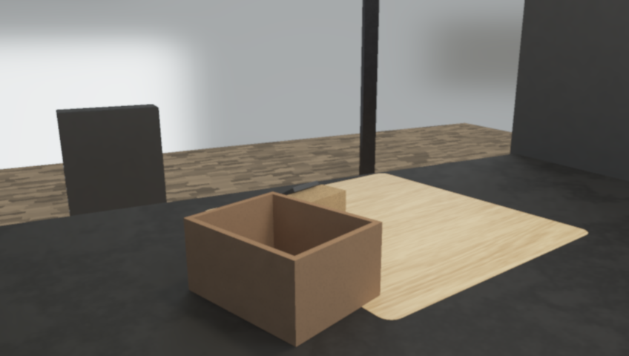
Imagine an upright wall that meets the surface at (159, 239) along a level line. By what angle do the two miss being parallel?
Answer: 90 deg
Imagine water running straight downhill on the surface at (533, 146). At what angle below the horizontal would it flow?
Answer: 90 deg
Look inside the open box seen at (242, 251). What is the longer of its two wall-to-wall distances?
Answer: 127 millimeters
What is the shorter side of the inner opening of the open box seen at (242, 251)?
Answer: 98 millimeters
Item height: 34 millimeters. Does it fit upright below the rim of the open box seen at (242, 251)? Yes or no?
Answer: yes
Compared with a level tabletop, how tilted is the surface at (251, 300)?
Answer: 90 deg
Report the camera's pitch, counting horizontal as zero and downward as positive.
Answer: 15 deg
